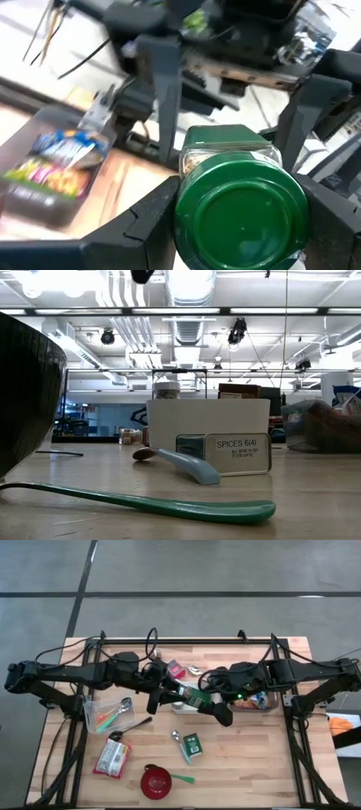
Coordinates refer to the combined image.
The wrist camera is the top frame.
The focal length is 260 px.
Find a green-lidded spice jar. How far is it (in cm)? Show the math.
Location: (241, 222)
Edges: (176, 203), (307, 203)
Size in pixels = 307 - 176 = 131 px
Actual size ≈ 4.3 cm
Distance = focal length * actual size / size in pixels = 260 * 4.3 / 131 = 8.5 cm
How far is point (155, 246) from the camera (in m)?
0.073
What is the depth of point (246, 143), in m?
0.110
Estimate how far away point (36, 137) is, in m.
0.436
